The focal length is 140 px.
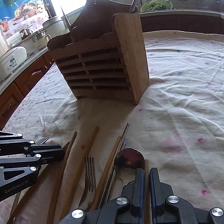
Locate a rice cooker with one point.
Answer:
(11, 59)

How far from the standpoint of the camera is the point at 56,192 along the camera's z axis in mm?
159

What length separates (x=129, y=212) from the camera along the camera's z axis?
6.5 centimetres

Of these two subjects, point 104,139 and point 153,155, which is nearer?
point 153,155

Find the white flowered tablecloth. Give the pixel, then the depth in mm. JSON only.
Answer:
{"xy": [223, 114], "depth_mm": 151}

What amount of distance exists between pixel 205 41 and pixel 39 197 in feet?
1.770

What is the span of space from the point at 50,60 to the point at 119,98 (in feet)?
4.117

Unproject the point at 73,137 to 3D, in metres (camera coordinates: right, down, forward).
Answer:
(-0.060, 0.037, 0.216)

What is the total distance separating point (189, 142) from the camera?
14.5 centimetres

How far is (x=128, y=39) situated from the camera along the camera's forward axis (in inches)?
6.69

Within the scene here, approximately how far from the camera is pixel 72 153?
0.194 m

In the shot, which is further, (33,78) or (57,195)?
(33,78)

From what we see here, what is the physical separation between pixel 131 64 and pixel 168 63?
14.4 centimetres

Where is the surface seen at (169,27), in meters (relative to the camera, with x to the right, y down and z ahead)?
(0.402, -0.703, 0.942)

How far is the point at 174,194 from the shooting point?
111 millimetres

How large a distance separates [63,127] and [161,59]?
0.258m

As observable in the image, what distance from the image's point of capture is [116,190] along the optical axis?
0.137m

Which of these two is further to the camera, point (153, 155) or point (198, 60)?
point (198, 60)

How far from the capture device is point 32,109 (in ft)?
1.188
